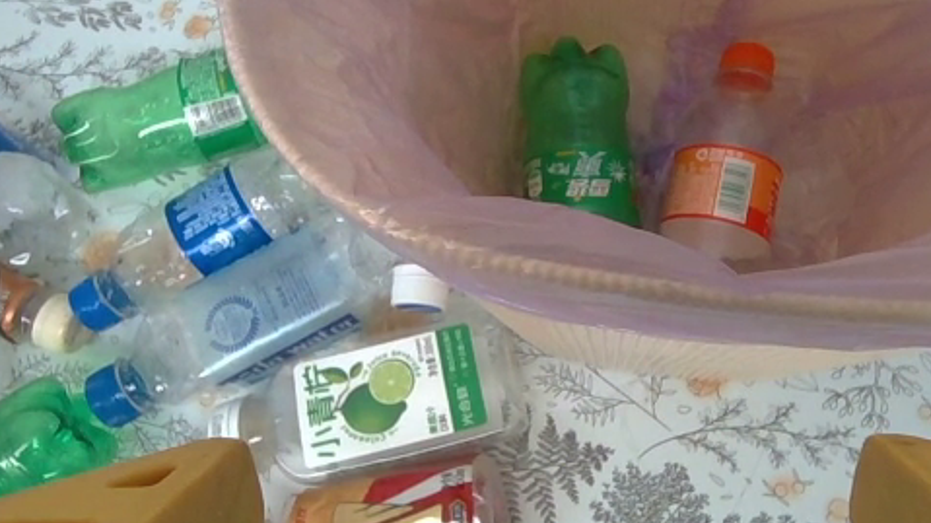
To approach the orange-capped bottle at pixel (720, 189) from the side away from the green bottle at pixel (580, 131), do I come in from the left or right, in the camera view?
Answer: right
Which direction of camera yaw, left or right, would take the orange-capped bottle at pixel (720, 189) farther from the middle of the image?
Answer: left
